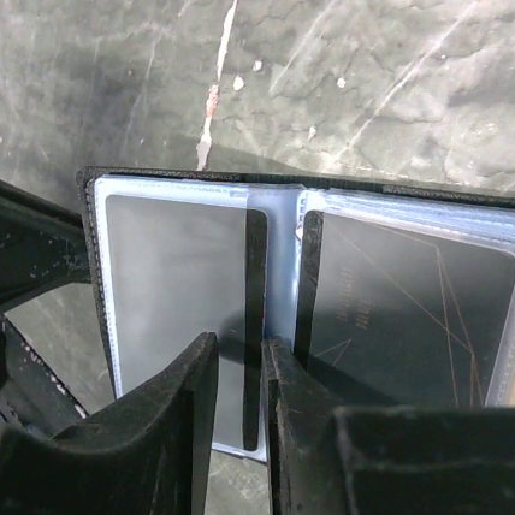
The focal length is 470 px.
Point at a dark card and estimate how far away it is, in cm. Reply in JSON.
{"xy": [402, 309], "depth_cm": 11.5}
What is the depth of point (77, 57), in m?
0.191
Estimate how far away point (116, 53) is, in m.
0.176
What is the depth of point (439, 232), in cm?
10.5
